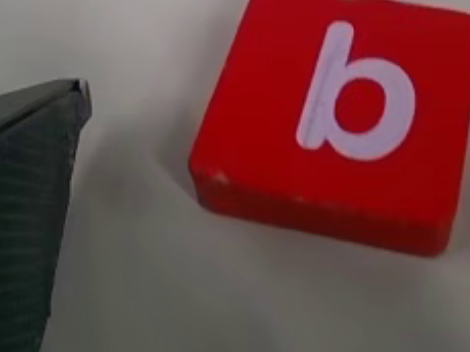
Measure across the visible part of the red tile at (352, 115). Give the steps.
True size ~ 3.1 cm
Edge pixels: (216, 88), (467, 138)
Apparent size = sqrt((467 - 216)**2 + (138 - 88)**2) = 256 px
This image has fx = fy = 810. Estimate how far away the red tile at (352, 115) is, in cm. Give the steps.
Distance from the camera = focal length * true size / apparent size = 810 * 3.1 / 256 = 9.8 cm
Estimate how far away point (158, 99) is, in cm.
11.2
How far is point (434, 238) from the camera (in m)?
0.09
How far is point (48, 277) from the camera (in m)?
0.08
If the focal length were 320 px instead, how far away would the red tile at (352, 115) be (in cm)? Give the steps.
Distance from the camera = focal length * true size / apparent size = 320 * 3.1 / 256 = 3.9 cm
